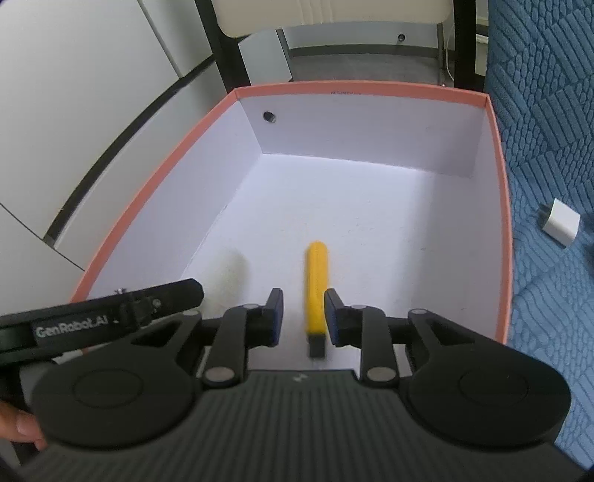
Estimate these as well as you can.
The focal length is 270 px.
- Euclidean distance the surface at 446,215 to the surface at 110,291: 37 cm
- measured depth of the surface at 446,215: 27 cm
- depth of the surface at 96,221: 34 cm
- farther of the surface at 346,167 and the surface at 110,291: the surface at 346,167
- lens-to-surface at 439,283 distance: 24 cm
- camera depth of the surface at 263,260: 30 cm
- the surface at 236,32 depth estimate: 30 cm
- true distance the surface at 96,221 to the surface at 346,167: 40 cm
